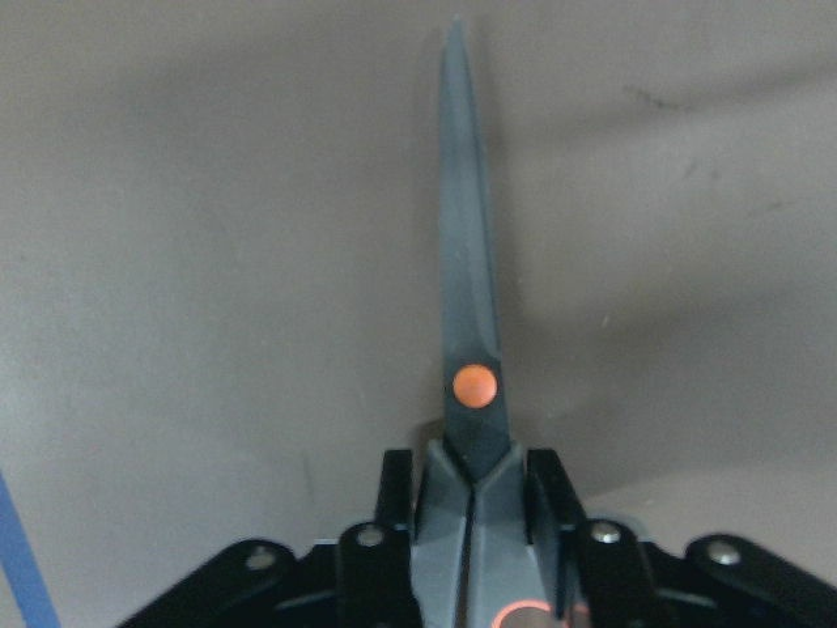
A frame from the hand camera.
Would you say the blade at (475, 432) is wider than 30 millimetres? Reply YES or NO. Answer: NO.
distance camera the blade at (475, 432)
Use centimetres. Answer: 14.6 centimetres.
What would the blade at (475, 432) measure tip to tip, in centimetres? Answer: 10.3 centimetres.
